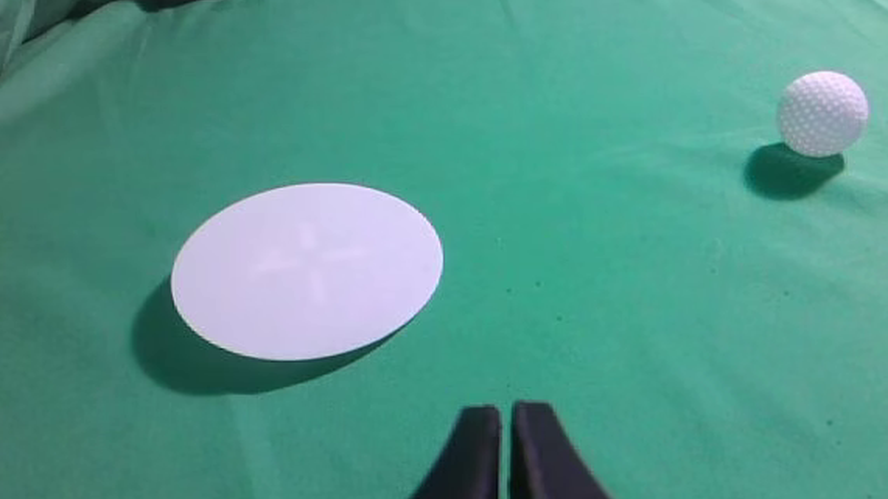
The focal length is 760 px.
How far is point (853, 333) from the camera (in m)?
0.286
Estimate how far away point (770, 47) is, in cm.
46.4
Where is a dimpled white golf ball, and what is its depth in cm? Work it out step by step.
Position in the image: (825, 108)
Opposite edges: (823, 72), (823, 156)
Size in the image = 156 - 72 = 84 px
True size ≈ 3.8 cm
Distance = focal length · true size / size in the image = 760 · 3.8 / 84 = 34.4 cm
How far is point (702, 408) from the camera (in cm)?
26.9
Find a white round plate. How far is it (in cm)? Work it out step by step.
Position in the image: (305, 271)
Opposite edges: (173, 290), (442, 252)
Size in the image = √((442 - 173)² + (290 - 252)²) = 272 px
True size ≈ 11.7 cm
Distance = focal length · true size / size in the image = 760 · 11.7 / 272 = 32.7 cm
